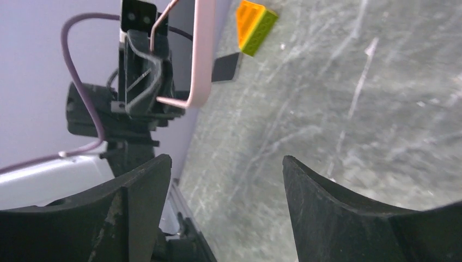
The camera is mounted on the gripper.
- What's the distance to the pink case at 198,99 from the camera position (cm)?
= 15
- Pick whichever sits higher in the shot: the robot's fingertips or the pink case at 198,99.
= the pink case at 198,99
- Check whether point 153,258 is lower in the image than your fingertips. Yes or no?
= yes
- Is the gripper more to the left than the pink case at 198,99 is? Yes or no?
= no
